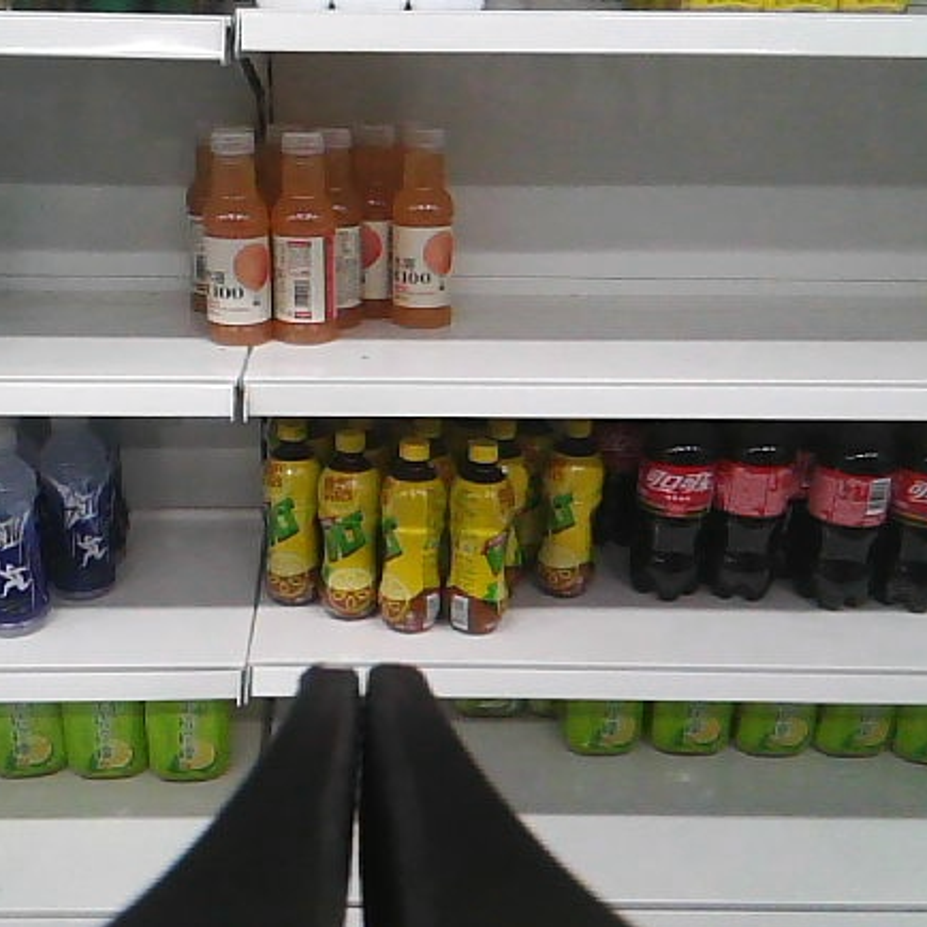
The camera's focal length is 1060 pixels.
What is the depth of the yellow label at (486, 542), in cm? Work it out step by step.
Physical size ~ 5.6 cm
Edge pixels: (452, 540), (507, 544)
Apparent size = sqrt((507 - 452)**2 + (544 - 540)**2) = 55 px
Depth = focal length * physical size / apparent size = 1060 * 5.6 / 55 = 107.9 cm
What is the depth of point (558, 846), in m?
1.17
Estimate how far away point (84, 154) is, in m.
1.19
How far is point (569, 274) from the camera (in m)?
1.25
